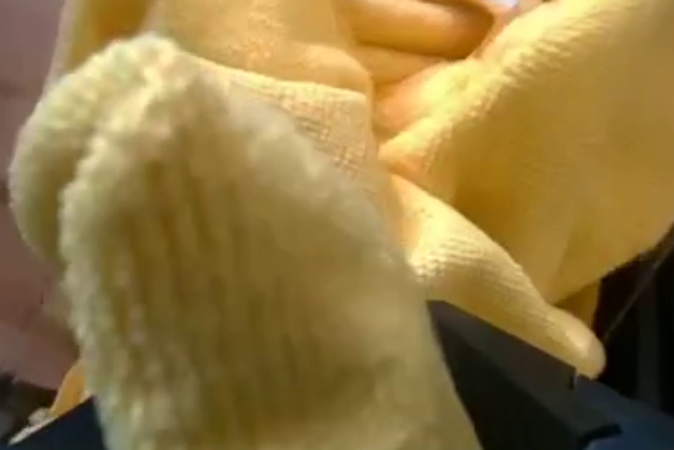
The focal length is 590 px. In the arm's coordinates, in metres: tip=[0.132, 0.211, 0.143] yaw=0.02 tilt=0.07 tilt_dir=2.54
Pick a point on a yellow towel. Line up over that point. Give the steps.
Yellow towel: at (518, 128)
Where the gripper would land: (330, 161)
Offset right in the image: about 0.045 m
Offset up in the image: about 0.030 m
Image right, in the arm's axes = (cos(yaw), sin(yaw)) = (cos(0.02), sin(0.02)) = (1.000, 0.020)
Image up, in the arm's axes = (-sin(yaw), cos(yaw)) = (-0.020, 1.000)
Move = offset right * image right + offset up * image up = 0.045 * (1.000, 0.020) + 0.030 * (-0.020, 1.000) = (0.044, 0.031) m
Goal = tip + move = (0.132, 0.211) + (0.044, 0.031) = (0.176, 0.242) m
Length of the move = sqrt(0.044^2 + 0.031^2) = 0.054 m
Lined up to begin with (within 0.02 m)? 0.054 >= 0.02, so no
